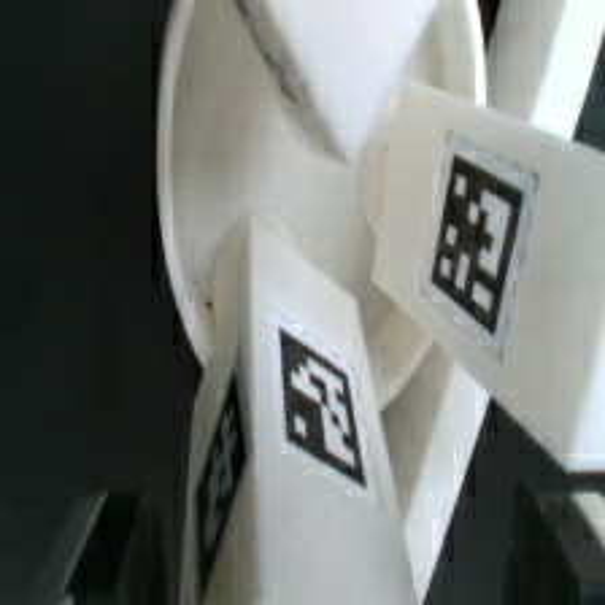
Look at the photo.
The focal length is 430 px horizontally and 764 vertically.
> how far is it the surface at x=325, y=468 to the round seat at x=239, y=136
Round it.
~0.07 m.
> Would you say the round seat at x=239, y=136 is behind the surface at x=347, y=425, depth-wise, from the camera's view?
Yes.
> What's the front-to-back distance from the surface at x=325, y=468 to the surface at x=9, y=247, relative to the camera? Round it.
~0.04 m.
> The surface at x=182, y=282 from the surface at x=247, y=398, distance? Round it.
~0.04 m.
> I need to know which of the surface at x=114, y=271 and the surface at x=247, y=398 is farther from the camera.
The surface at x=114, y=271.
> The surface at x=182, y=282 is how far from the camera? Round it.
~0.12 m.
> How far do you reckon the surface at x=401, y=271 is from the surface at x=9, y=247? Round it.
~0.12 m.
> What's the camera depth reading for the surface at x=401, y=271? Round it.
~0.12 m.
